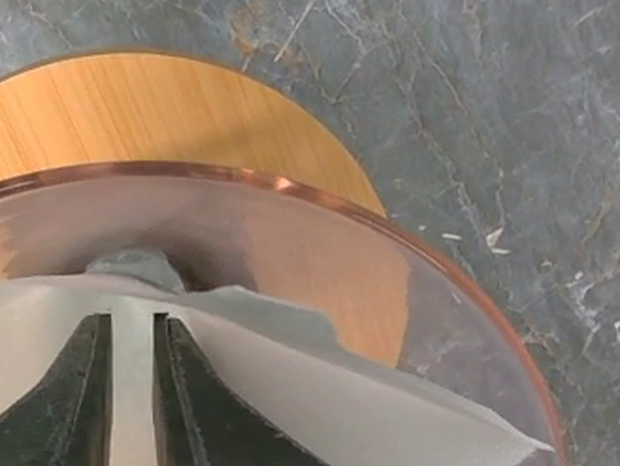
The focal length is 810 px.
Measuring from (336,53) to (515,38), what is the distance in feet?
0.222

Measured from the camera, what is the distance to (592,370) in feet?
1.261

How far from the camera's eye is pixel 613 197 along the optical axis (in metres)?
0.357

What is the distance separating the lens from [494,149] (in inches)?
13.33

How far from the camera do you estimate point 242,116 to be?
0.161 metres

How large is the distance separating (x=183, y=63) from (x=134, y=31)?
146mm

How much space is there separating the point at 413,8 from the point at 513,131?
0.064m

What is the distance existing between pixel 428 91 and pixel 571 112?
5.8cm

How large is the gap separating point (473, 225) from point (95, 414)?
0.266m

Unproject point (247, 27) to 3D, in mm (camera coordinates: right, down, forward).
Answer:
(-24, -75, 300)

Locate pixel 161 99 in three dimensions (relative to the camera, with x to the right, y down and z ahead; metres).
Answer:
(-0.029, -0.026, 0.156)

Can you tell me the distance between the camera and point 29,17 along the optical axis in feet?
0.917

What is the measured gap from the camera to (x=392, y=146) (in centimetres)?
32.8

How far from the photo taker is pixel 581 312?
373mm

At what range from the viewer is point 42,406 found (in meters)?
0.095

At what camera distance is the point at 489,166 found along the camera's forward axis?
34.1cm

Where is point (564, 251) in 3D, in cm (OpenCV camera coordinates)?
(10.1, 0.8, 36.1)
